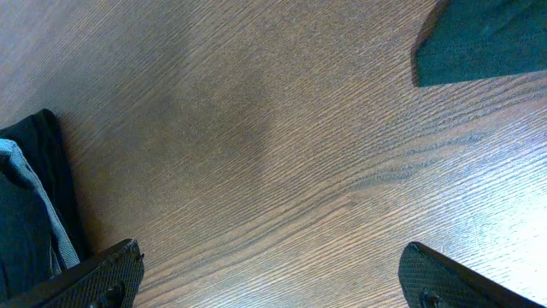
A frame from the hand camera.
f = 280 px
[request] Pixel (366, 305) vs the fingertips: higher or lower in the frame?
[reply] lower
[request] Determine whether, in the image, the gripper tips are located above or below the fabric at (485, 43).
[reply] below
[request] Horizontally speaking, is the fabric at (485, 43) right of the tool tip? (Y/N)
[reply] Y
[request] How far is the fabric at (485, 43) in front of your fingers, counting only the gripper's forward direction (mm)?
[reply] 125 mm
